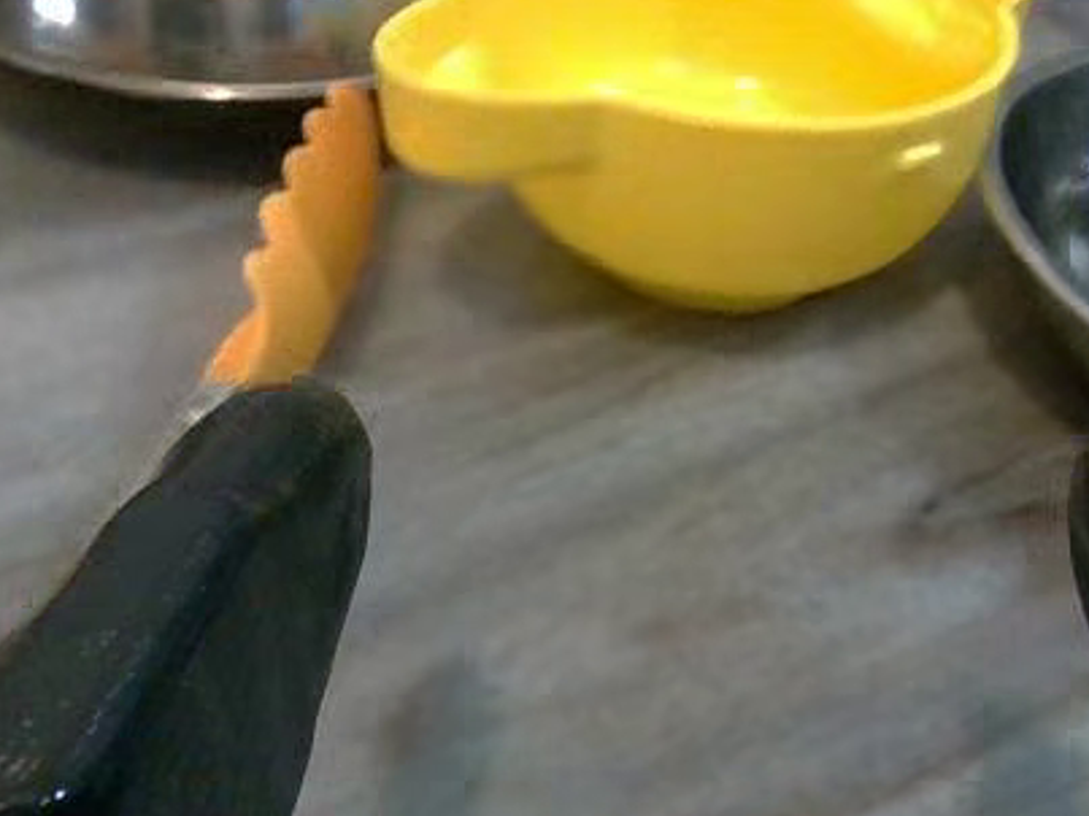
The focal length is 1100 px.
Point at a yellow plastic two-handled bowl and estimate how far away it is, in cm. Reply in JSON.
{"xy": [736, 155], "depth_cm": 17.9}
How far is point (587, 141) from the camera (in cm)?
18.1
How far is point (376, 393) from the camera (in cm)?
20.0
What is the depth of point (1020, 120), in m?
0.237
